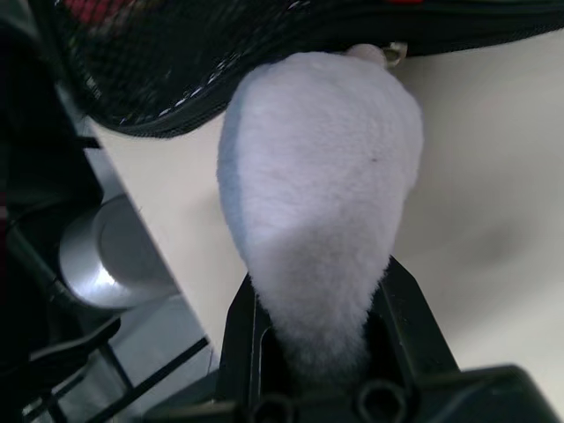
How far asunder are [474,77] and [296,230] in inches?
3.83

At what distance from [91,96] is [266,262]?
0.11 m

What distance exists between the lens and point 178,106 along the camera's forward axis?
119 mm

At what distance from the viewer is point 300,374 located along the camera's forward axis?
0.06 metres

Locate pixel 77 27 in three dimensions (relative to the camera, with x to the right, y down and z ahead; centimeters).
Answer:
(-7.3, -6.7, 12.5)

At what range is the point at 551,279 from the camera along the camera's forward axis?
0.12 metres

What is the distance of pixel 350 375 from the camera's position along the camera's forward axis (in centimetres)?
6.1

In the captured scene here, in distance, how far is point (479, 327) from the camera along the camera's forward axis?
0.410ft

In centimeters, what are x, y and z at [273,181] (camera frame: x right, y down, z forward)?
(-0.1, -0.5, 5.5)

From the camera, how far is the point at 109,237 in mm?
252

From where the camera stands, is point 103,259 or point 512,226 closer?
point 512,226

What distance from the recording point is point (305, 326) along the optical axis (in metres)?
0.06

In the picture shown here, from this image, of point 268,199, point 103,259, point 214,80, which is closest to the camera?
point 268,199

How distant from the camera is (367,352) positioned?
0.205 ft

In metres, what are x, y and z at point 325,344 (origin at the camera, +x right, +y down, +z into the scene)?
(0.008, 0.023, 0.061)

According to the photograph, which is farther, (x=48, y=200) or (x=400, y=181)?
(x=48, y=200)

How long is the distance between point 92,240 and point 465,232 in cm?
23.5

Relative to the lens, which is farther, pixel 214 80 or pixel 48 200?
pixel 48 200

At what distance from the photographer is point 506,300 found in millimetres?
125

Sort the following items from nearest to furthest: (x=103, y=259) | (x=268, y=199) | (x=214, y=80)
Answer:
(x=268, y=199) → (x=214, y=80) → (x=103, y=259)

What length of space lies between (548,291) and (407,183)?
0.336 ft

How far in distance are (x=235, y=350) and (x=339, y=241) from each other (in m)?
0.03

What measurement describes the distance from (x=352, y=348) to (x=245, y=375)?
1.9cm
